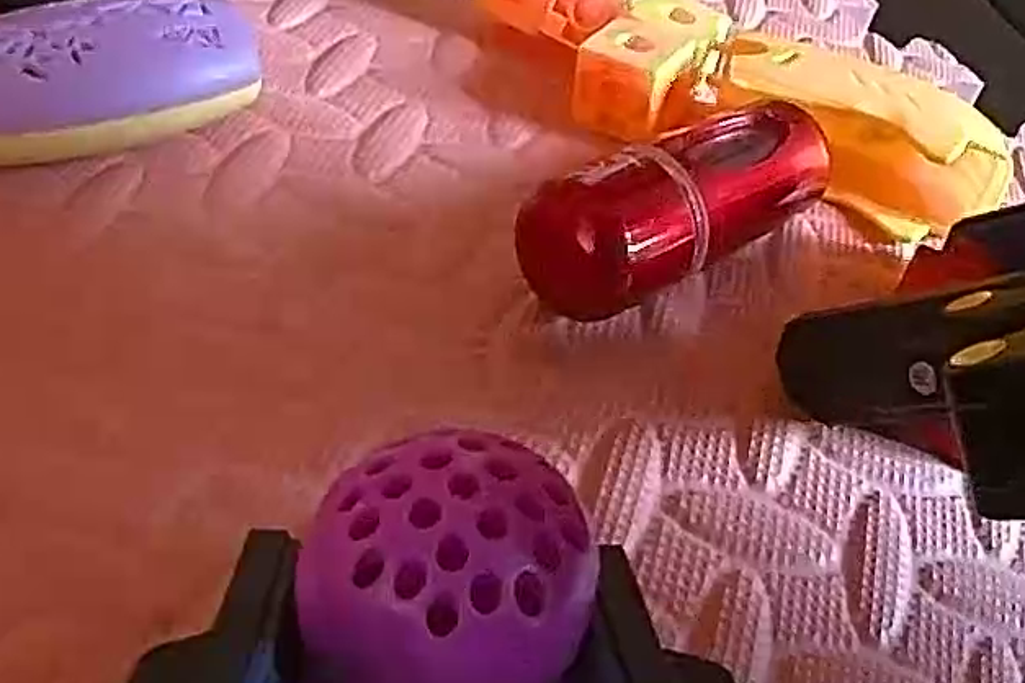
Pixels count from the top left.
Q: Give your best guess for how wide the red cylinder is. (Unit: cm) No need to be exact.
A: 2 cm
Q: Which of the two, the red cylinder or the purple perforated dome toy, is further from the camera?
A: the red cylinder
